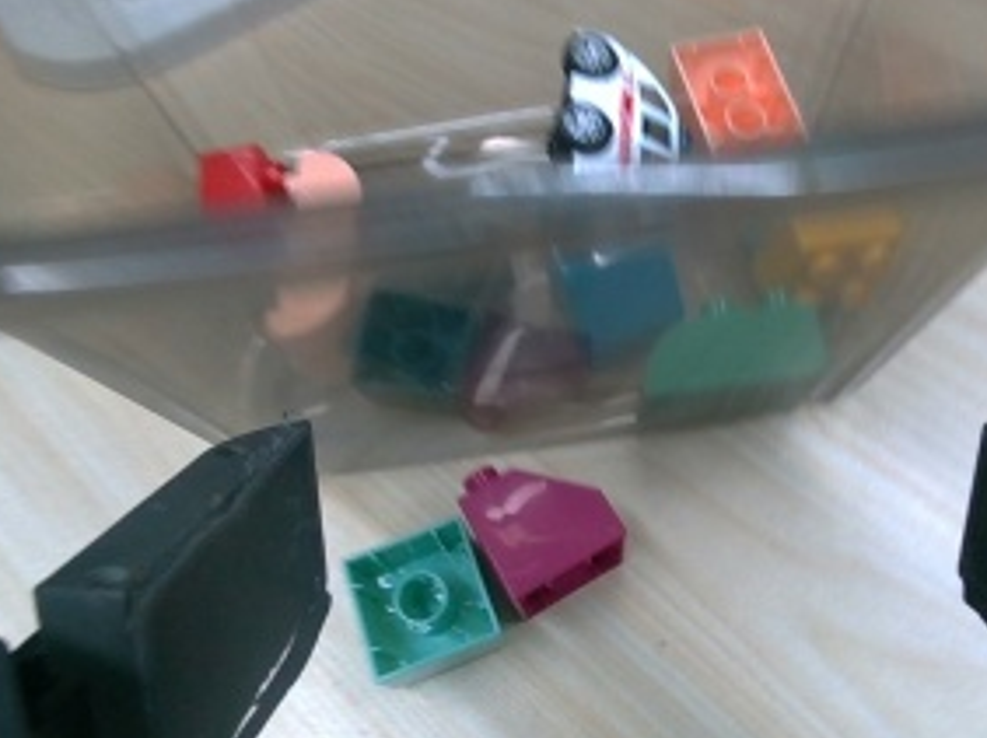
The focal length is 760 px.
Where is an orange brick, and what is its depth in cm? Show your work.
Location: (736, 89)
Opposite edges: (694, 109), (783, 75)
Size in the image = sqrt((783 - 694)^2 + (109 - 75)^2) = 95 px
Real size: about 3.1 cm
Depth = focal length * real size / size in the image = 760 * 3.1 / 95 = 24.8 cm
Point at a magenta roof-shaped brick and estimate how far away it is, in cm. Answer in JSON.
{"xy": [544, 540], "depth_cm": 18.1}
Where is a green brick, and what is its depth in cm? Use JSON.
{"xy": [421, 603], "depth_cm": 19.2}
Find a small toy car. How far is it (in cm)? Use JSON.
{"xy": [617, 96], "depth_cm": 22.1}
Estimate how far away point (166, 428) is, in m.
0.231
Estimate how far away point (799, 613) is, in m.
0.203
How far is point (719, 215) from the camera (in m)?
0.103
